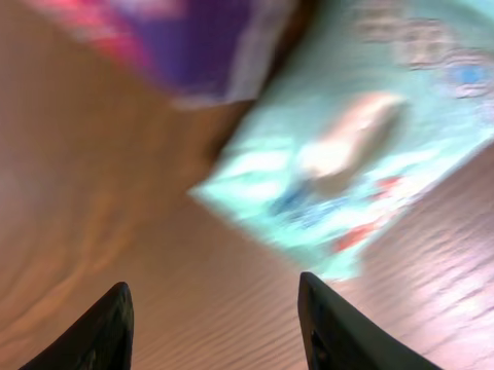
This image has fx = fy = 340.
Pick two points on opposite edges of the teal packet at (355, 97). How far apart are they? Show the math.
Real size ~ 7.8 cm
Edges: (295, 55), (455, 167)
Size in pixels = sqrt((455 - 295)**2 + (167 - 55)**2) = 195 px
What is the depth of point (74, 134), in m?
0.202
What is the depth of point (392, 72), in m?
0.127
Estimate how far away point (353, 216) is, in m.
0.154
